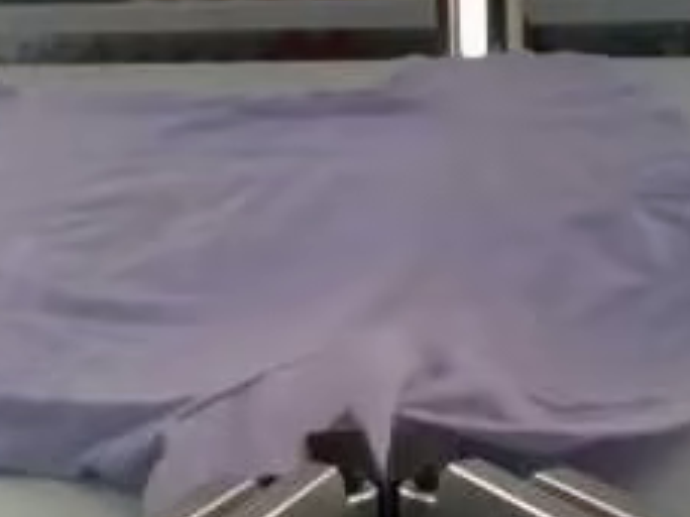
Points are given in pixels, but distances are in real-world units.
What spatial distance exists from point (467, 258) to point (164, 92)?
0.35 m

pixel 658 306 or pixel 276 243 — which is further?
pixel 276 243

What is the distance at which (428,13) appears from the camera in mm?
1252

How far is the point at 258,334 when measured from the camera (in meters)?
0.43

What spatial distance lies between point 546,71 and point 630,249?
27.2cm

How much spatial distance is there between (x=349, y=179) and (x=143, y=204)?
0.12 m

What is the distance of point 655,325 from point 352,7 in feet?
3.05

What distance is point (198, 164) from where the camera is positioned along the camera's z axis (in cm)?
60.4

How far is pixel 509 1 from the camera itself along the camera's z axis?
3.964 ft

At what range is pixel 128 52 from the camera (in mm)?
1658

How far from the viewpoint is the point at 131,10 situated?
52.98 inches

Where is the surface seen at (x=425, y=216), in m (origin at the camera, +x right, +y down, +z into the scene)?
(0.041, -0.022, 0.522)

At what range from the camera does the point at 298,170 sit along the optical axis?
58.3cm

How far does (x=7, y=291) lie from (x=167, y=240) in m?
0.08

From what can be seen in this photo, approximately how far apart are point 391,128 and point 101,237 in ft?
0.66

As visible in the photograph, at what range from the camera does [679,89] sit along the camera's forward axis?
0.67 meters

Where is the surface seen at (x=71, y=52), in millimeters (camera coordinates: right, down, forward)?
(-452, -340, 1649)

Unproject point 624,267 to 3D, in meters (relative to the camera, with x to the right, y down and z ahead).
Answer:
(0.127, 0.004, 0.455)

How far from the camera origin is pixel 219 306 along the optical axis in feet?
1.49
